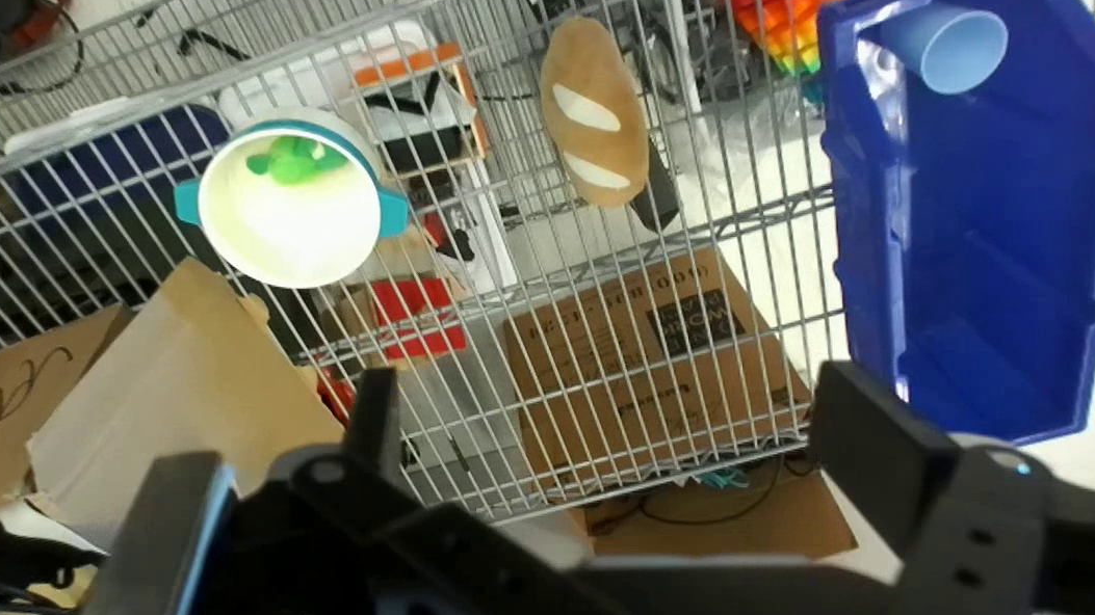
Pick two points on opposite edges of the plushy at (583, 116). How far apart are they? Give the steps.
Actual size ≈ 6.7 cm
Edge pixels: (547, 129), (638, 97)
Size in pixels = √((638 − 547)² + (129 − 97)²) = 96 px
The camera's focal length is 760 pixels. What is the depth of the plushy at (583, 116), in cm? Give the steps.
Depth = focal length × actual size / size in pixels = 760 × 6.7 / 96 = 53.0 cm
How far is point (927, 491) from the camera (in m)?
0.125
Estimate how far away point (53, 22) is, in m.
1.171
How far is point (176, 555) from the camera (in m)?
0.095
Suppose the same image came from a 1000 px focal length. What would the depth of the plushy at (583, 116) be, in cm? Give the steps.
Depth = focal length × actual size / size in pixels = 1000 × 6.7 / 96 = 69.8 cm
